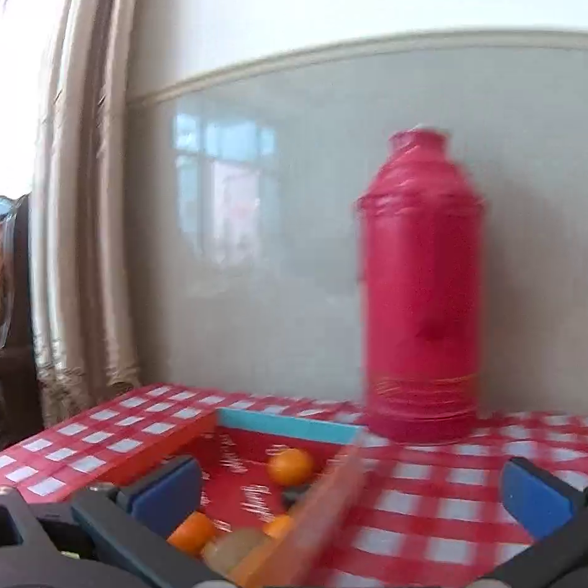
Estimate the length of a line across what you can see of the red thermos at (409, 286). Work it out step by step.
Actual span ≈ 13.7 cm
Endpoints: (362, 288), (481, 284)
Span in pixels = √((481 - 362)² + (288 - 284)²) = 119 px
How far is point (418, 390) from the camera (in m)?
0.509
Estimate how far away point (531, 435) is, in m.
0.516
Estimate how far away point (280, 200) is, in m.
0.681
